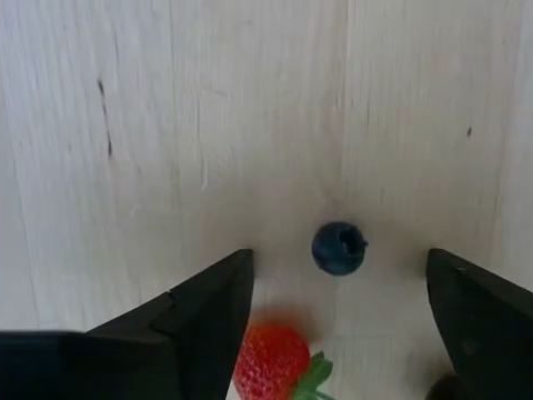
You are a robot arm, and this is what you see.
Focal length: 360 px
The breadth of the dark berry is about 15 millimetres.
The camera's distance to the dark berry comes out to 100 millimetres.
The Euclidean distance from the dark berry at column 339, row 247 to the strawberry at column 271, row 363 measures 38 millimetres.
